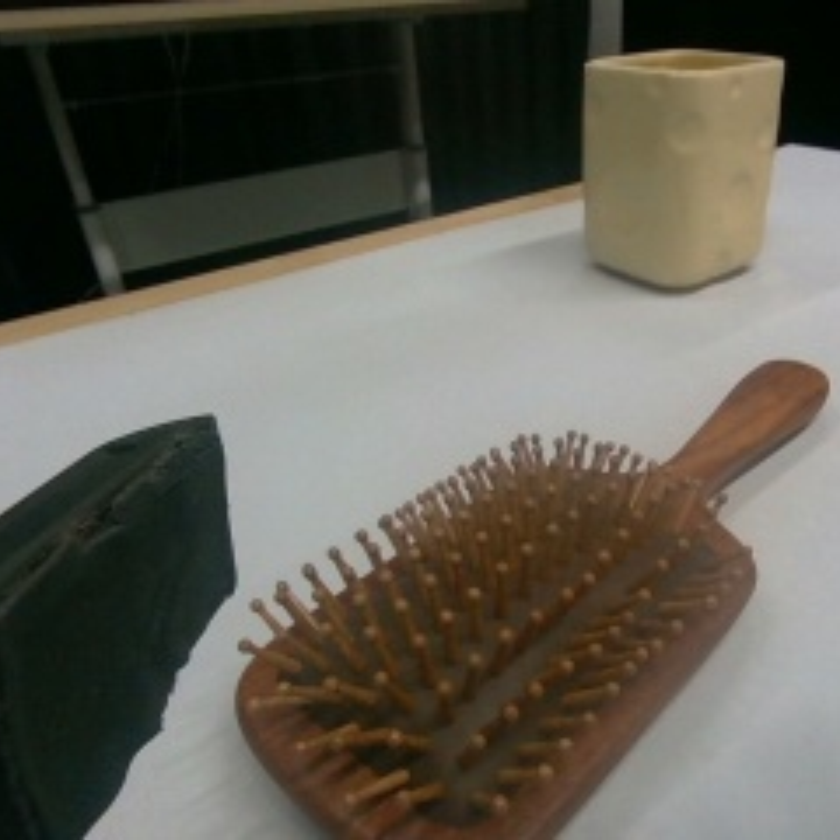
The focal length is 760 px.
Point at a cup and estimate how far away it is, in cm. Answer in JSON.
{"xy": [684, 162], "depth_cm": 36.9}
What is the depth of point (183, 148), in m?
1.612
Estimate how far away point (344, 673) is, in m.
0.155
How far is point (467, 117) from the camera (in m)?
2.113
